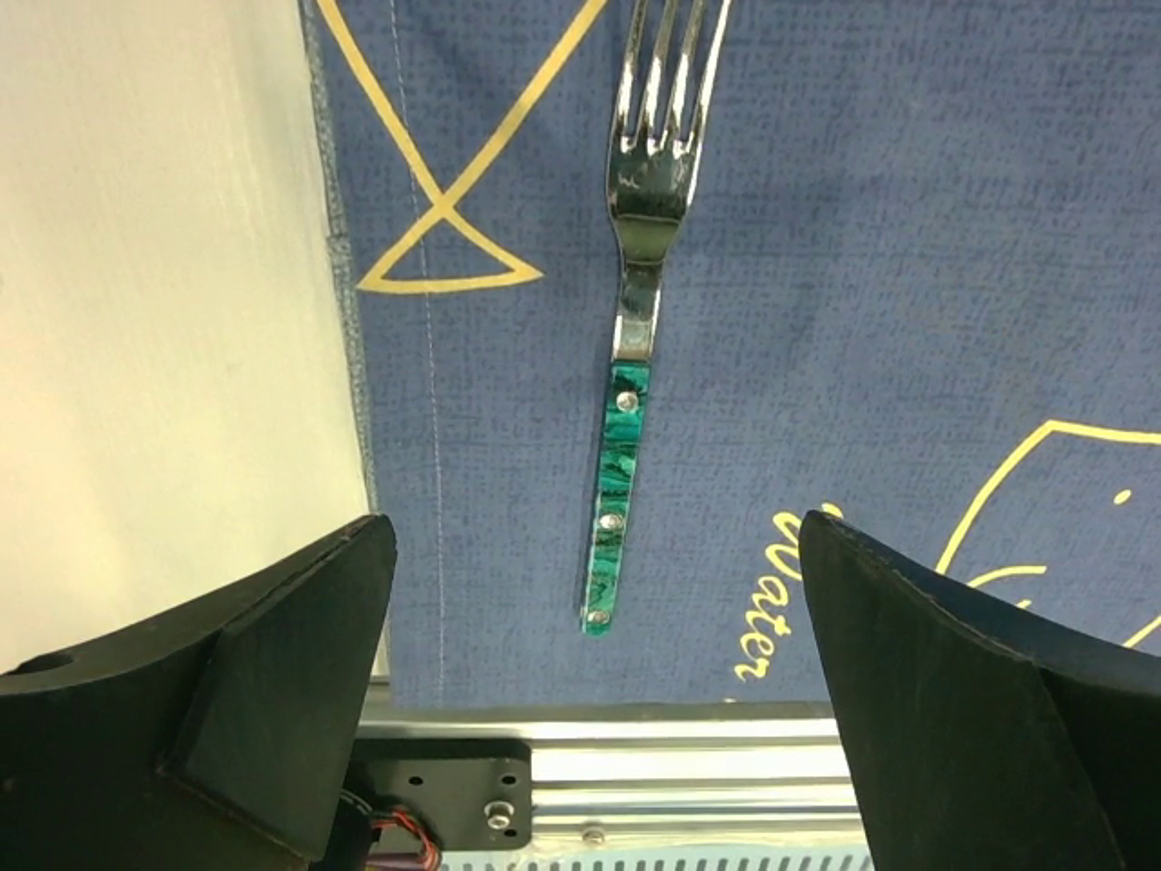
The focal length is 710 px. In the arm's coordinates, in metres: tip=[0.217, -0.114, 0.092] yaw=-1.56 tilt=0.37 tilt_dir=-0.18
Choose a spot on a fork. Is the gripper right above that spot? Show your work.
Fork: pixel (635, 274)
Where the gripper would land: (578, 377)
Error right in the picture ≈ 0.017 m
Error up in the picture ≈ 0.033 m
Picture right, in the arm's axes = (cos(yaw), sin(yaw)) = (cos(-1.56), sin(-1.56)) = (0.011, -1.000)
Picture up, in the arm's axes = (-sin(yaw), cos(yaw)) = (1.000, 0.011)
Move = error right × picture right + error up × picture up = 0.017 × (0.011, -1.000) + 0.033 × (1.000, 0.011) = (0.033, -0.017) m
New position = tip + move = (0.217, -0.114) + (0.033, -0.017) = (0.250, -0.131) m
Length of the move = √(0.033² + (-0.017)²) = 0.037 m
Lined up (within 0.02 m)? 0.037 ≥ 0.02, so no
